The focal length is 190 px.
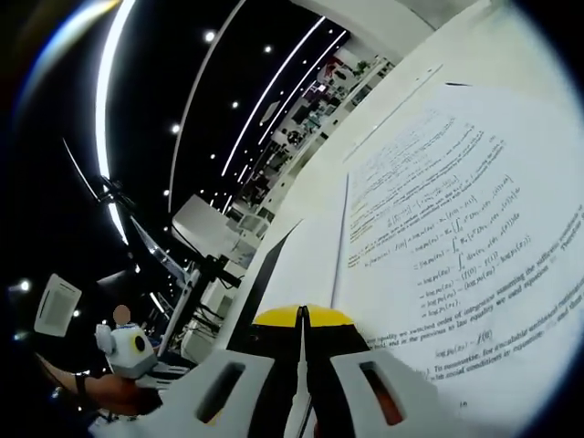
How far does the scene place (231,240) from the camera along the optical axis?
13.985 ft

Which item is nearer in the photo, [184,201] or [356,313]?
[356,313]

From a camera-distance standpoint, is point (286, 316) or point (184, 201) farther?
point (184, 201)

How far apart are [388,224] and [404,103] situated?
0.861 ft

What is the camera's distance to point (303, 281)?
18.7 centimetres

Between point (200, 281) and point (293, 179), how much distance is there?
2294 millimetres

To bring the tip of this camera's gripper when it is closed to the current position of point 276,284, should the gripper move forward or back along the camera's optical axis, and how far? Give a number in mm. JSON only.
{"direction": "forward", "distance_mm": 135}

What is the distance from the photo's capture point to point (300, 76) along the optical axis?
4988mm

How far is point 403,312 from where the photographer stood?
71 mm

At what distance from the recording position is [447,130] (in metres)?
0.105

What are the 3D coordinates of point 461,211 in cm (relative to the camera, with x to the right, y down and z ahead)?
(7.9, -0.6, 6.9)

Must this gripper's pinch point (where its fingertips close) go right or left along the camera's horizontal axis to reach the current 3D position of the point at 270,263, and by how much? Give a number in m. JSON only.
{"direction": "left", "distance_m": 0.062}

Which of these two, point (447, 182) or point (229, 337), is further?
point (229, 337)

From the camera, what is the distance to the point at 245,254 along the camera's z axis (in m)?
4.125

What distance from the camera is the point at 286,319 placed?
89 mm

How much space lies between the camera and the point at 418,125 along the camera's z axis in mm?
153

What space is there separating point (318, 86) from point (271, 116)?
6.309 ft

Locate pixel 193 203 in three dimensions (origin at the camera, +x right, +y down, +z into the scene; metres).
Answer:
(-2.748, -0.527, 4.491)

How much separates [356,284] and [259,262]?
0.403 metres

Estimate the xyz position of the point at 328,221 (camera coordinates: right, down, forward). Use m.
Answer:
(0.034, -0.002, 0.228)

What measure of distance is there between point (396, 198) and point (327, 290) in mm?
87

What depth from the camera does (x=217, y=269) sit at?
0.597 metres

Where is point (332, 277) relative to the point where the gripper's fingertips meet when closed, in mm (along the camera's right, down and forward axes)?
(22, -19, 18)

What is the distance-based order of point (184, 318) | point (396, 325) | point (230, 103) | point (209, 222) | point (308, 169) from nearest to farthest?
point (396, 325) → point (184, 318) → point (308, 169) → point (230, 103) → point (209, 222)

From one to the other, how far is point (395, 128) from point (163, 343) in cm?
64.3

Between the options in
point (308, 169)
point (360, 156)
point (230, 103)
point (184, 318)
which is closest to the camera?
point (360, 156)

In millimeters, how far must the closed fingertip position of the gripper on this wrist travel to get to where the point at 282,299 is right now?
87
